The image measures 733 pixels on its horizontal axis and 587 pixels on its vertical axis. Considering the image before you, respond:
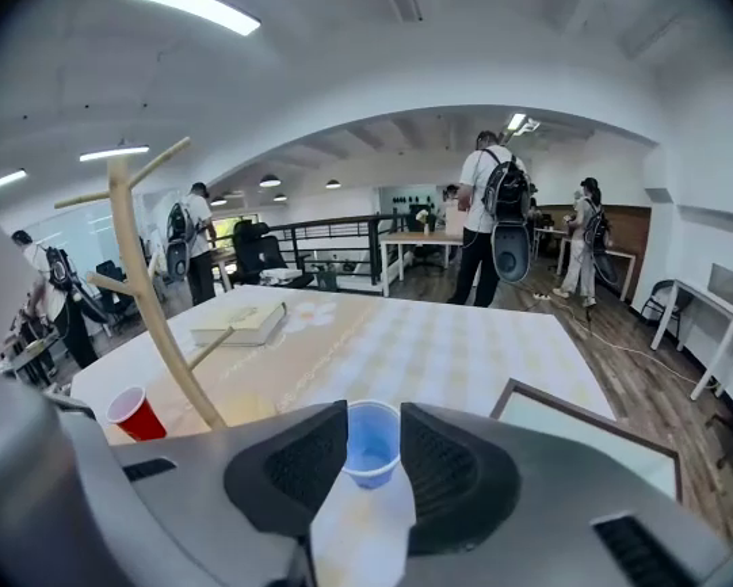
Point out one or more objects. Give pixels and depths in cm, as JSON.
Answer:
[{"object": "blue cup", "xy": [371, 446], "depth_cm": 18.9}]

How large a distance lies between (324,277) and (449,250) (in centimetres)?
245.4

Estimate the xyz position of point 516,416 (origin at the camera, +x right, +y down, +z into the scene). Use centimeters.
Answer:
(14.0, 11.4, 14.6)

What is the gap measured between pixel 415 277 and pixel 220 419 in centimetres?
328.8

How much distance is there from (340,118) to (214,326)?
3128mm

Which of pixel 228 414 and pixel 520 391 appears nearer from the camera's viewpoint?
pixel 520 391

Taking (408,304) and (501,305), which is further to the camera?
(501,305)

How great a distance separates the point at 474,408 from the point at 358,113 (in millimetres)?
3260

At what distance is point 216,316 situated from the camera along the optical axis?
19.47 inches

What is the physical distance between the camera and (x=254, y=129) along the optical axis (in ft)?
8.99

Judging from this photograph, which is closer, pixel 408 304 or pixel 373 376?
pixel 373 376

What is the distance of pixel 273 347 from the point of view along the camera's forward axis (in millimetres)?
429

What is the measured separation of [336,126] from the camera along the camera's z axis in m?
2.43

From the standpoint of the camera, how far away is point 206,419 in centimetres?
18.2

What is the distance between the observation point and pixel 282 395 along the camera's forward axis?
0.990 ft

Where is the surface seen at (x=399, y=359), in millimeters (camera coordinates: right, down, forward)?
(60, 123, 366)

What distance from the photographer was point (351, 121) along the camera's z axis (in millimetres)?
2315

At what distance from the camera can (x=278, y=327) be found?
1.689 ft
